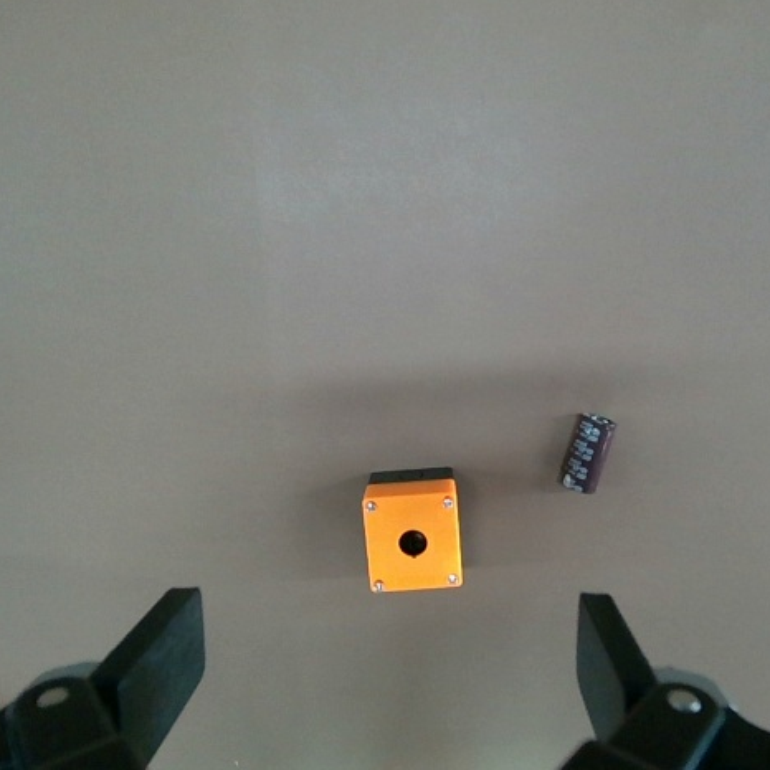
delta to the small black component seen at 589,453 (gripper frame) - 0.136m to the right, 0.044m down, 0.351m forward
